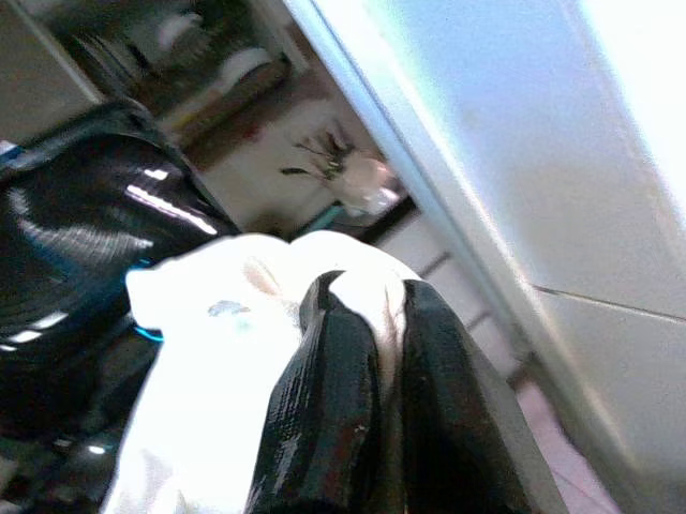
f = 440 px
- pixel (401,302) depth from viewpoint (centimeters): 8.3
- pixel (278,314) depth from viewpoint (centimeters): 10.6
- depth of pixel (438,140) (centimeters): 28.6
